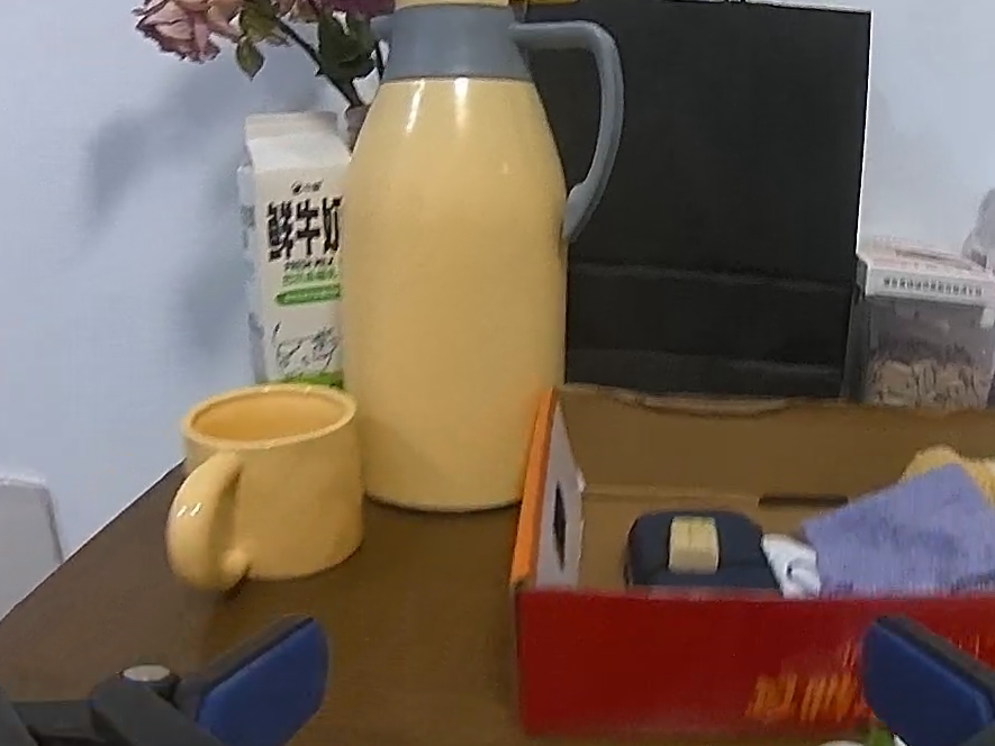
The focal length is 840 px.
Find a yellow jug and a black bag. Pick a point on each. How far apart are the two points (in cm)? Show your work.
Yellow jug: pixel (461, 215), depth ~ 44.0 cm
Black bag: pixel (716, 255), depth ~ 59.2 cm
Offset in the image plane ~ 15.9 cm
Depth offset = 59.2 - 44.0 = 15.2 cm
Distance = sqrt(offset in the image plane**2 + depth offset**2) = sqrt(15.9**2 + 15.2**2) = 22.0 cm
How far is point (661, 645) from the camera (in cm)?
28.8
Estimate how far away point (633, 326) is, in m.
0.611
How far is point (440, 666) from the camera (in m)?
0.348
